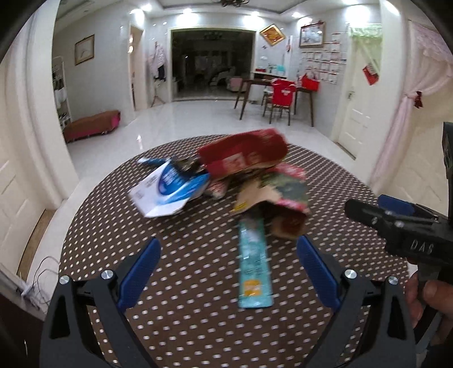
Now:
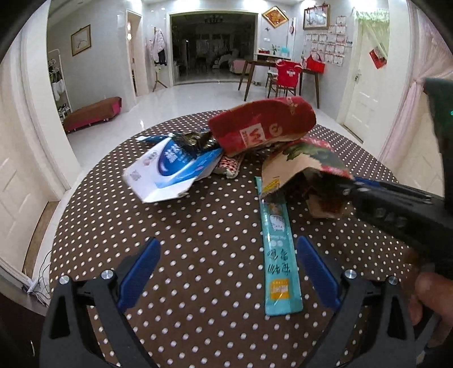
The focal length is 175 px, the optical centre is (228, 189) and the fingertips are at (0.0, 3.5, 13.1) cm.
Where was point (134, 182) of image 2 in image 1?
[138, 200]
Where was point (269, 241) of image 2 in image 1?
[244, 250]
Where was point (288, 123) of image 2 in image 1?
[266, 153]
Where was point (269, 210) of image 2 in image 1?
[246, 226]
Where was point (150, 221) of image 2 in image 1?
[150, 232]
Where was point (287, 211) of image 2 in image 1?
[263, 226]
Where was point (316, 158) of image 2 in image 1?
[280, 190]
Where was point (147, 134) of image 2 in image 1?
[147, 155]
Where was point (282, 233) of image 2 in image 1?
[256, 244]
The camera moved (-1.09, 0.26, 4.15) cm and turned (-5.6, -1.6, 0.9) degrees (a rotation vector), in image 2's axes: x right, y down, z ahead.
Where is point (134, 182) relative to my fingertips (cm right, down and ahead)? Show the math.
Same point in image 1: (138, 200)
Lens distortion: noticeable, but triangulation still works here
With the camera's turn undone = (138, 200) rotated by (5.6, 1.6, -0.9) degrees = (144, 184)
Parallax in x = 144 - 134 = 10 px
Pixels from centre = 144 - 228 = -84 px
Depth = (focal length * move right - pixels from centre * move ahead) / parallax = (175 * (-1.09) - (-84) * 4.15) / 10 = (-190.75 - (-348.6)) / 10 = 157.85 / 10 = 15.8 cm
Right of the camera: about -9.5 cm
Down from the camera: about -0.7 cm
From the fingertips = (right, down, depth) - fingertips = (-9.5, -0.7, 15.8) - (0.0, 3.5, 13.1) = (-9.5, -4.2, 2.7) cm
Would closing now pinch that exact spot? no
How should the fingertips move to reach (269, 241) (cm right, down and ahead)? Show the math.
Same point in image 1: (244, 250)
Lens distortion: small
With the camera's turn undone = (244, 250) rotated by (5.6, 1.6, -0.9) degrees = (249, 231)
Parallax in x = 249 - 269 = -20 px
Pixels from centre = 249 - 228 = 21 px
Depth = (focal length * move right - pixels from centre * move ahead) / parallax = (175 * (-1.09) - 21 * 4.15) / (-20) = (-190.75 - 87.15) / (-20) = -277.9 / (-20) = 13.9 cm
Right of the camera: about 3.4 cm
Down from the camera: about 4.3 cm
From the fingertips = (right, down, depth) - fingertips = (3.4, 4.3, 13.9) - (0.0, 3.5, 13.1) = (3.4, 0.8, 0.8) cm
Would closing now pinch that exact spot? maybe
